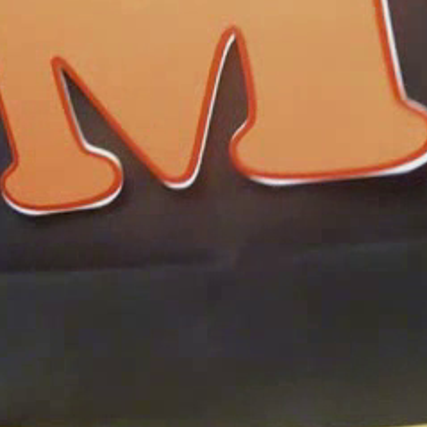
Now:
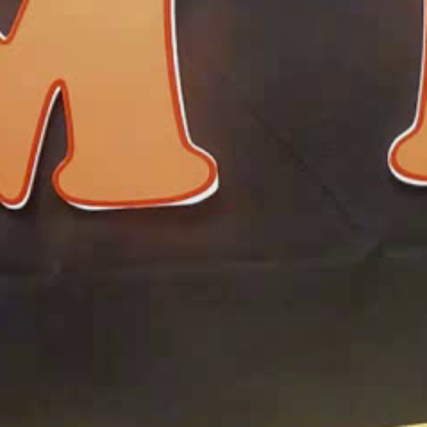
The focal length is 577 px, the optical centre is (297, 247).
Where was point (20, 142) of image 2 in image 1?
[185, 106]
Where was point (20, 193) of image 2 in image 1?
[187, 169]
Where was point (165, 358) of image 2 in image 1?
[359, 345]
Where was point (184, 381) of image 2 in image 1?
[378, 368]
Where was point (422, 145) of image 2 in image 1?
out of view
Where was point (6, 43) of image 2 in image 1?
out of view
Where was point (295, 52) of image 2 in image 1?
out of view
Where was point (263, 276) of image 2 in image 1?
out of view
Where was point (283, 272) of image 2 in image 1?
out of view
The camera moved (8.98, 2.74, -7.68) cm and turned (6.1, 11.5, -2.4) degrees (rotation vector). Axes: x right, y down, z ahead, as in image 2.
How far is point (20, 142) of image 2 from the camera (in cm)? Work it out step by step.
Same point in image 1: (185, 106)
Lens distortion: too large to triangulate
Estimated depth ~ 45.6 cm
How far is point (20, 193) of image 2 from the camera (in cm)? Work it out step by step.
Same point in image 1: (187, 169)
Lens distortion: too large to triangulate
Estimated depth ~ 48.2 cm
